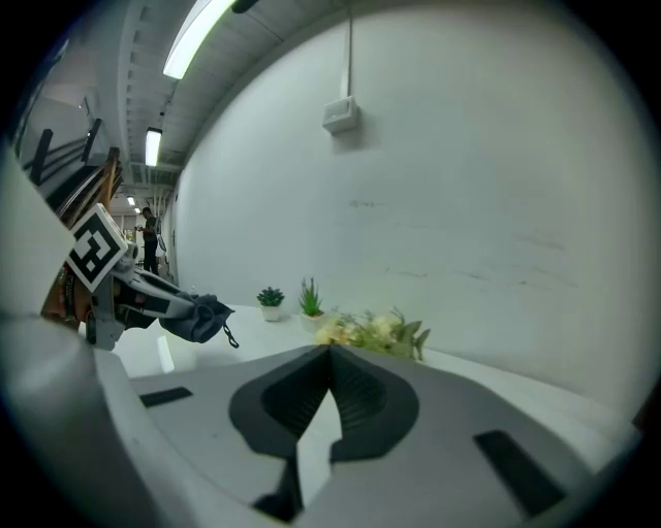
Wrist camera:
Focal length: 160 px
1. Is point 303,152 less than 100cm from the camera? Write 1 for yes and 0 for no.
1
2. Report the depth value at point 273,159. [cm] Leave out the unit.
50.6
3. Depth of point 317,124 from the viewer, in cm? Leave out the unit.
39.1
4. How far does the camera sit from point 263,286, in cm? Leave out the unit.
57.8
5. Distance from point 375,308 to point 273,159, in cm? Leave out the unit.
62.6
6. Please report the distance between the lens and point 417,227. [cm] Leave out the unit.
29.5
